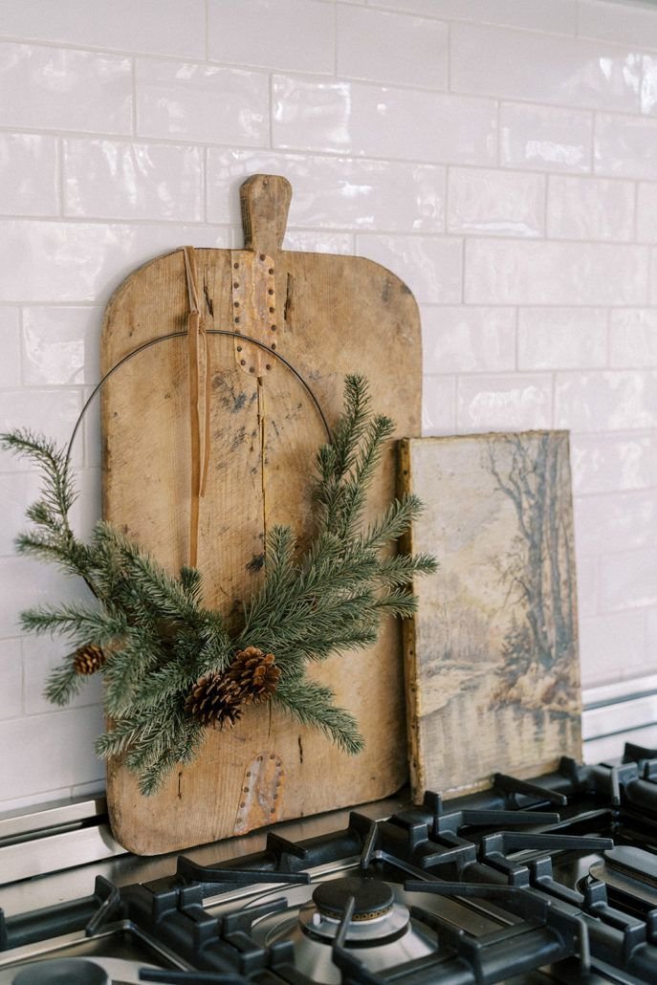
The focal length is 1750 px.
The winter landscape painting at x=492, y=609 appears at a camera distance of 1.8 metres.
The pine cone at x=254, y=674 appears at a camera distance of 1.6 metres.
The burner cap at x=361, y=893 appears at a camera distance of 1.5 metres.
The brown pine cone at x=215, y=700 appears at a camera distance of 1.5 metres.
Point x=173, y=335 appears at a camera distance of 1.6 metres.
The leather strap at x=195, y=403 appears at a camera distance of 1.6 metres.
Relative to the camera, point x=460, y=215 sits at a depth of 1.8 metres.
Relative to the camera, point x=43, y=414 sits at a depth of 1.6 metres.
